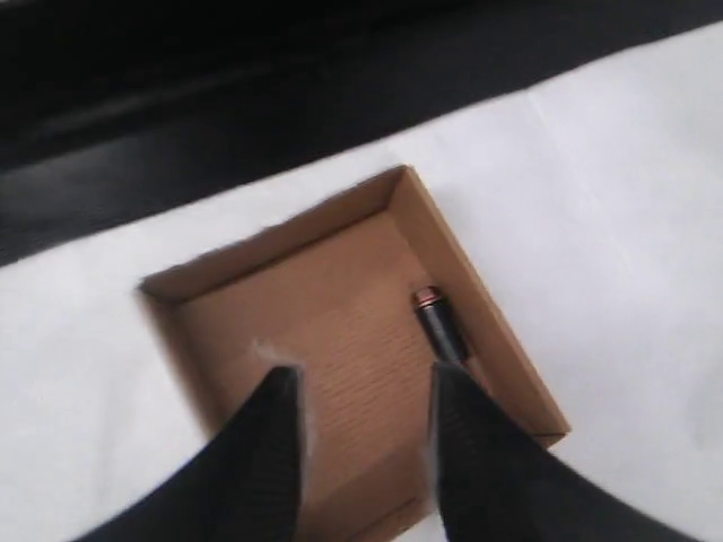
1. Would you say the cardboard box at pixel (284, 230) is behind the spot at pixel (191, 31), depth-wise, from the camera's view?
Nope.
